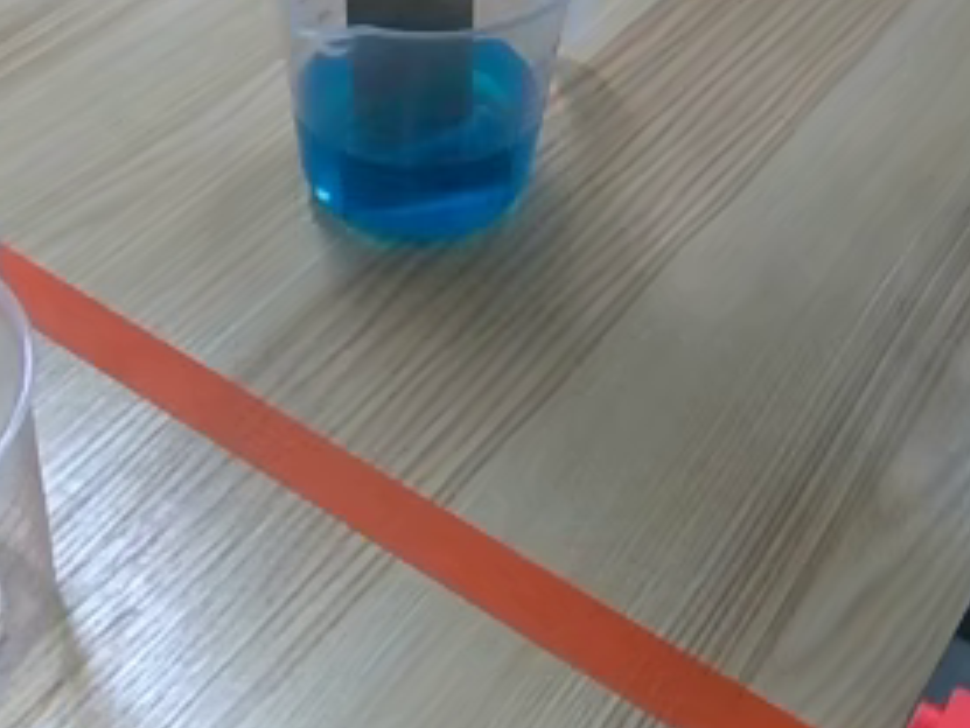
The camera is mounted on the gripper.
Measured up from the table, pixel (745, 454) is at 0.0 centimeters.
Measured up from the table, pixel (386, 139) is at 4.6 centimeters.
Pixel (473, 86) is 6.5 centimeters above the table.
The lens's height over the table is 29.5 centimeters.
